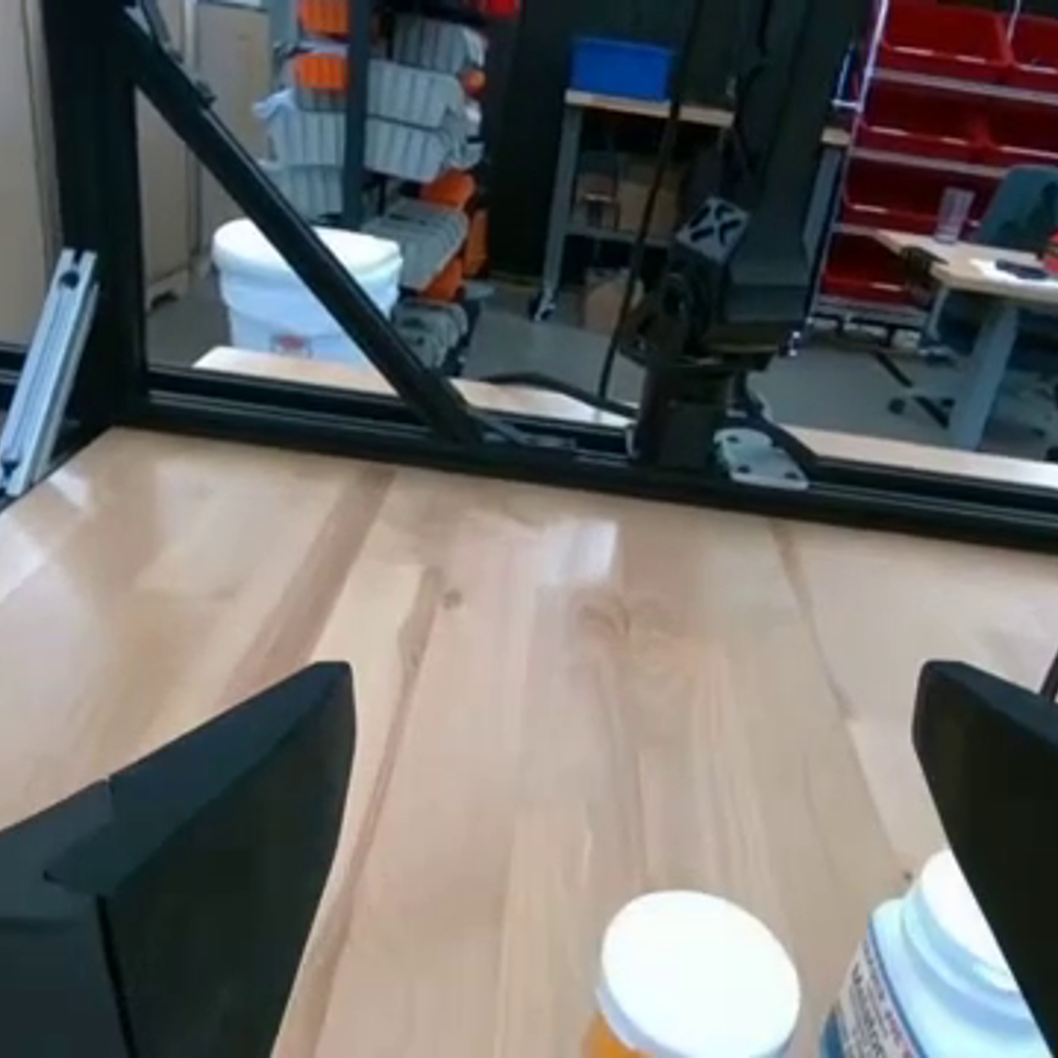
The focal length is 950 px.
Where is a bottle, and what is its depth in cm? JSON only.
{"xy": [697, 988], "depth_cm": 20.5}
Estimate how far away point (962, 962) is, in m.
0.21
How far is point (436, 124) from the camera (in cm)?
243.6
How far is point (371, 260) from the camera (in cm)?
210.6
